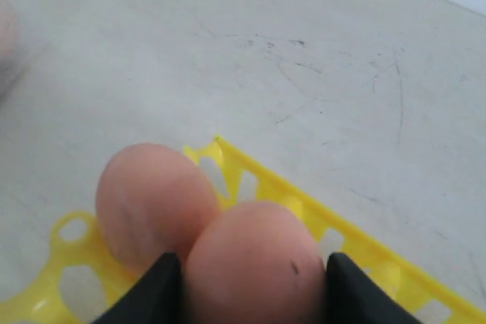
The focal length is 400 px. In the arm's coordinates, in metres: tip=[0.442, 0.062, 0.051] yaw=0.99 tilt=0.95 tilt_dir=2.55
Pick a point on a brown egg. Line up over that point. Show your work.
Brown egg: at (252, 302)
Going straight down, the gripper lands at: (254, 282)
Error right in the image ~ -0.001 m
Error up in the image ~ -0.013 m
Image right, in the arm's axes = (cos(yaw), sin(yaw)) = (cos(0.99), sin(0.99)) = (0.549, 0.836)
Image up, in the arm's axes = (-sin(yaw), cos(yaw)) = (-0.836, 0.549)
Move = error right * image right + error up * image up = -0.001 * (0.549, 0.836) + (-0.013) * (-0.836, 0.549) = (0.010, -0.008) m
Goal = tip + move = (0.442, 0.062) + (0.010, -0.008) = (0.452, 0.054) m
Distance to move = sqrt(0.010**2 + (-0.008)**2) = 0.013 m
Lined up before the move (within 0.02 m)? 0.013 < 0.02, so yes
